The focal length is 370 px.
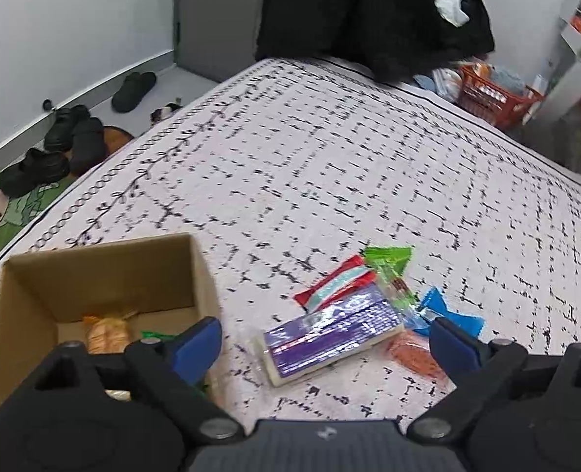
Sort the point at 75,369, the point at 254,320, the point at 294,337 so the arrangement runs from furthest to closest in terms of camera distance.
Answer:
the point at 254,320, the point at 294,337, the point at 75,369

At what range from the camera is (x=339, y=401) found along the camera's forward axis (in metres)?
0.260

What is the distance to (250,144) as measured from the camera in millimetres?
447

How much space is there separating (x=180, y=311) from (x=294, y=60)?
0.483 metres

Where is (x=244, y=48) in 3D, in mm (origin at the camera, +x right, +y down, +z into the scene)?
(-190, -723, 1271)

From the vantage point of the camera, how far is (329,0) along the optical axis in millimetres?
492

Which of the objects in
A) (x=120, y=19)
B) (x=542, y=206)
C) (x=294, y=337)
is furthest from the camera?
(x=120, y=19)

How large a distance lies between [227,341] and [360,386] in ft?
0.374

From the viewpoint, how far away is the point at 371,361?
283 millimetres

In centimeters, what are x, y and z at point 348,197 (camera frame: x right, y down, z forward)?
(6.5, -4.3, 40.3)

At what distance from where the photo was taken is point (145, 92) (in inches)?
52.19

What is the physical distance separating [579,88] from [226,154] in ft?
1.926

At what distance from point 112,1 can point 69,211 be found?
117.5 centimetres

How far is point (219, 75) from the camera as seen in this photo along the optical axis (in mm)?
1426

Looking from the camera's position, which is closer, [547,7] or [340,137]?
[340,137]

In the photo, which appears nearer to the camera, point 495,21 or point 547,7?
point 547,7

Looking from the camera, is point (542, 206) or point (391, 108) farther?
point (391, 108)

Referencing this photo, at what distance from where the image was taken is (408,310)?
287mm

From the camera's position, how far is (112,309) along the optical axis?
0.272 meters

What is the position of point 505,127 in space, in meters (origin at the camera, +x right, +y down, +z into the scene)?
(0.401, -0.206, 0.578)

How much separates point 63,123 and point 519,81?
52.83 inches

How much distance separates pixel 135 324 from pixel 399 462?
277 mm

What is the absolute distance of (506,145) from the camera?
1.676ft
